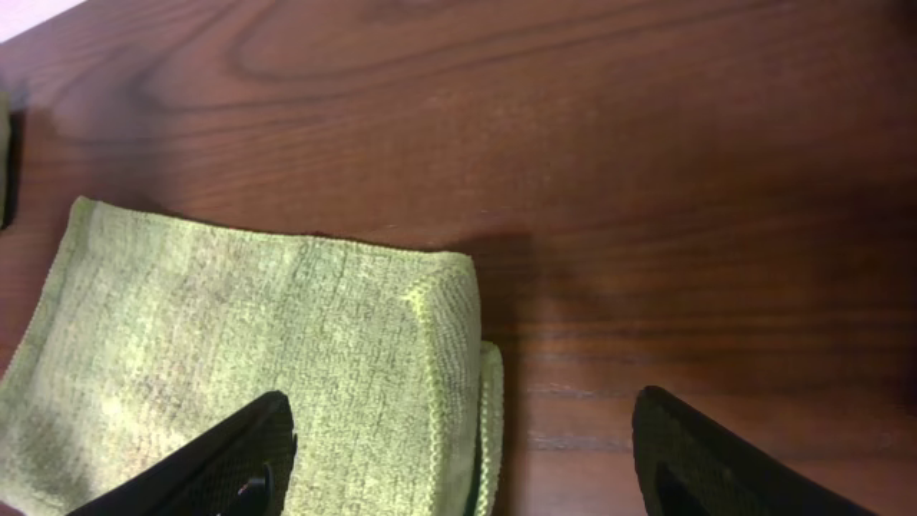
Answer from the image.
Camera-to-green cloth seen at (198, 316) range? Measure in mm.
230 mm.

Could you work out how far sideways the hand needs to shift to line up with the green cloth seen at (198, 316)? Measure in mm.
Left by 128 mm.

